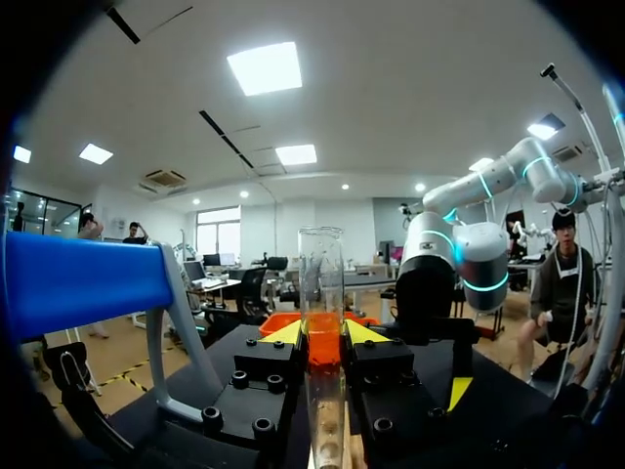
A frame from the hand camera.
| the spot at (371, 181) z-depth | 426 cm |
| direct distance the spot at (191, 135)–the spot at (249, 175) | 174 cm |
| camera range to the spot at (210, 260) | 524 cm |
| depth reading for the spot at (191, 135) | 206 cm |
| line length the spot at (160, 199) to the spot at (222, 314) | 426 cm |
| closer: the spot at (160, 199) or the spot at (470, 376) | the spot at (470, 376) |
| the spot at (222, 314)/the spot at (249, 175) closer to camera | the spot at (222, 314) |
